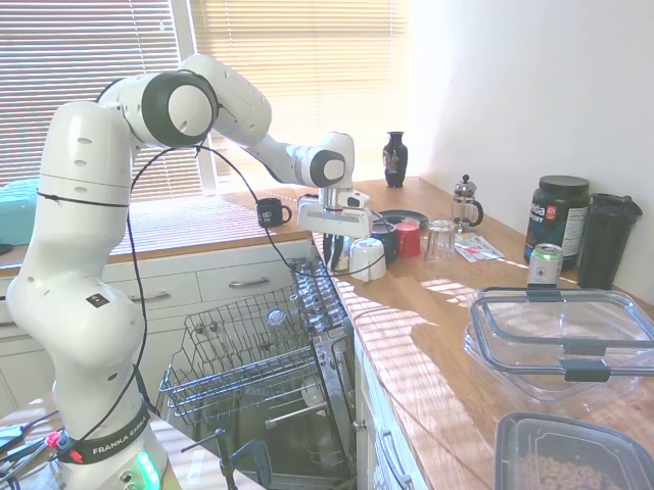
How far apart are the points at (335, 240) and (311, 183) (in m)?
0.200
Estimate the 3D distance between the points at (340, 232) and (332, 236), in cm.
3.7
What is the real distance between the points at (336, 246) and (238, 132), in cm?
43.4
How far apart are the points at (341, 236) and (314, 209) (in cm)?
10.0
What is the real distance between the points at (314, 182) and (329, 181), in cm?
3.6
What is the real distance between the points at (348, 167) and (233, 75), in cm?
38.1
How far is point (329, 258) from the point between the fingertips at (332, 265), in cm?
2.6
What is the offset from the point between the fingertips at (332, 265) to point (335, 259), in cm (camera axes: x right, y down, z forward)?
0.8, -1.7, -2.1
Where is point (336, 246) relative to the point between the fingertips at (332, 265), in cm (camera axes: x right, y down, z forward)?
1.0, -5.3, -3.3
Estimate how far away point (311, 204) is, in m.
1.036
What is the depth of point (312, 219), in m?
1.046
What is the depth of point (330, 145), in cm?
92.0
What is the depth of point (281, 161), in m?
0.931
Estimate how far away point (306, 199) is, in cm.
105.3
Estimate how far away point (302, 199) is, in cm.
105.7
